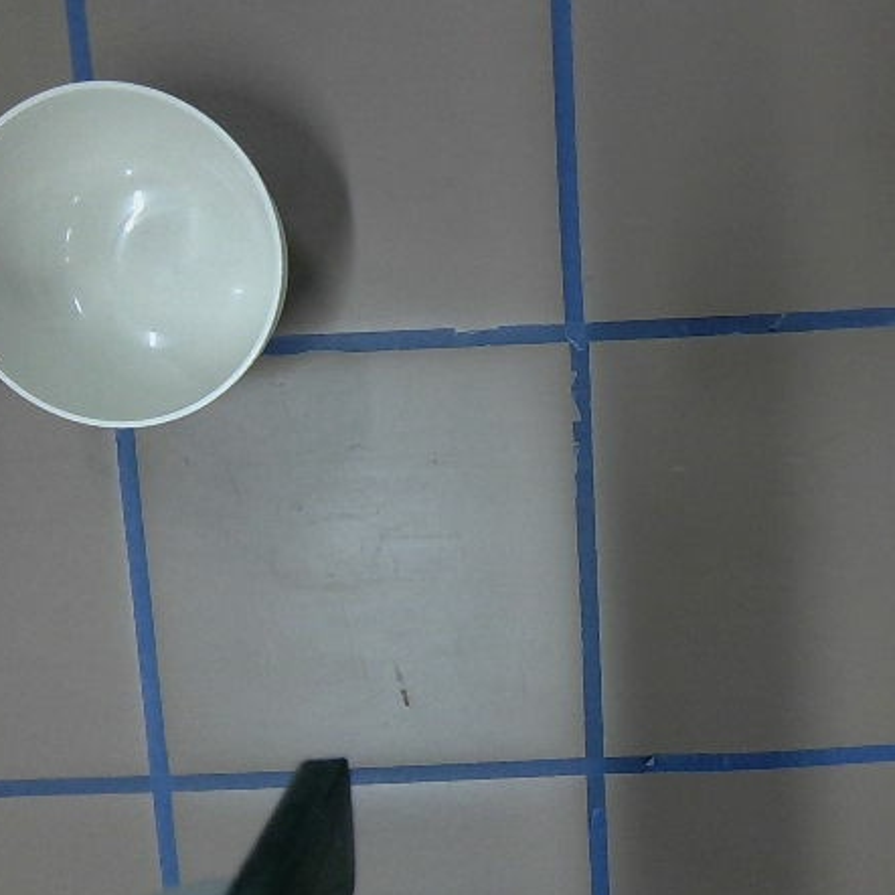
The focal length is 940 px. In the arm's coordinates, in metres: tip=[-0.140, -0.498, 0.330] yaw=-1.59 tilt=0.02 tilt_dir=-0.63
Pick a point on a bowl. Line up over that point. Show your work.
Bowl: pixel (116, 239)
Where the gripper would land: (582, 483)
Error right in the image ≈ -0.234 m
Error up in the image ≈ 0.130 m
Image right, in the arm's axes = (cos(yaw), sin(yaw)) = (cos(-1.59), sin(-1.59)) = (-0.019, -1.000)
Image up, in the arm's axes = (-sin(yaw), cos(yaw)) = (1.000, -0.019)
Move = error right × image right + error up × image up = -0.234 × (-0.019, -1.000) + 0.130 × (1.000, -0.019) = (0.134, 0.232) m
New position = tip + move = (-0.140, -0.498) + (0.134, 0.232) = (-0.006, -0.266) m
Distance to move = √(0.134² + 0.232²) = 0.268 m
Lined up before moving (within 0.02 m)? 0.268 ≥ 0.02, so no
